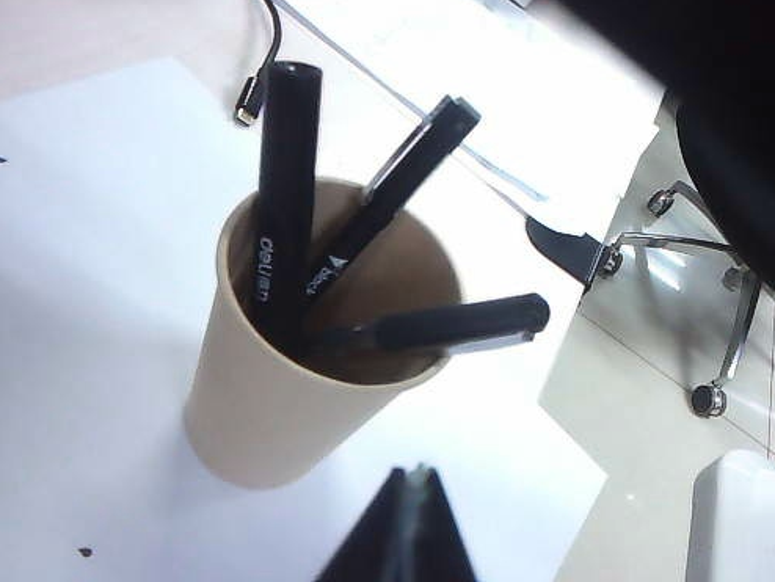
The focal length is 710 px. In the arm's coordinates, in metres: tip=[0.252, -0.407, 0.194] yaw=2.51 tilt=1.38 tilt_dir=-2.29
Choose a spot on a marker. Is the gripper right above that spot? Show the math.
Marker: at (287, 185)
Going straight down, the gripper lands: below the image
Offset right in the image ≈ -0.027 m
Offset up in the image ≈ 0.104 m
Image right, in the arm's axes = (cos(yaw), sin(yaw)) = (cos(2.51), sin(2.51)) = (-0.807, 0.590)
Image up, in the arm's axes = (-sin(yaw), cos(yaw)) = (-0.590, -0.807)
Move = offset right * image right + offset up * image up = -0.027 * (-0.807, 0.590) + 0.104 * (-0.590, -0.807) = (-0.040, -0.100) m
Target = tip + move = (0.252, -0.407) + (-0.040, -0.100) = (0.212, -0.507) m
Distance to move = sqrt((-0.040)^2 + (-0.100)^2) = 0.108 m
Lined up (within 0.02 m)? 0.108 >= 0.02, so no
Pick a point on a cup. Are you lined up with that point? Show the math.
Cup: at (265, 416)
Going straight down, the gripper lands: below the image
Offset right in the image ≈ -0.010 m
Offset up in the image ≈ 0.066 m
Image right, in the arm's axes = (cos(yaw), sin(yaw)) = (cos(2.51), sin(2.51)) = (-0.807, 0.590)
Image up, in the arm's axes = (-sin(yaw), cos(yaw)) = (-0.590, -0.807)
Move = offset right * image right + offset up * image up = -0.010 * (-0.807, 0.590) + 0.066 * (-0.590, -0.807) = (-0.031, -0.059) m
Target = tip + move = (0.252, -0.407) + (-0.031, -0.059) = (0.221, -0.466) m
Distance to move = sqrt((-0.031)^2 + (-0.059)^2) = 0.067 m
Lined up (within 0.02 m)? 0.067 >= 0.02, so no
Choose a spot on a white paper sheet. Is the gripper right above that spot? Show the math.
White paper sheet: at (565, 126)
Going straight down, the gripper lands: below the image
Offset right in the image ≈ 0.142 m
Offset up in the image ≈ 0.374 m
Image right, in the arm's axes = (cos(yaw), sin(yaw)) = (cos(2.51), sin(2.51)) = (-0.807, 0.590)
Image up, in the arm's axes = (-sin(yaw), cos(yaw)) = (-0.590, -0.807)
Move = offset right * image right + offset up * image up = 0.142 * (-0.807, 0.590) + 0.374 * (-0.590, -0.807) = (-0.335, -0.218) m
Target = tip + move = (0.252, -0.407) + (-0.335, -0.218) = (-0.083, -0.625) m
Distance to move = sqrt((-0.335)^2 + (-0.218)^2) = 0.400 m
Lined up (within 0.02 m)? 0.400 >= 0.02, so no
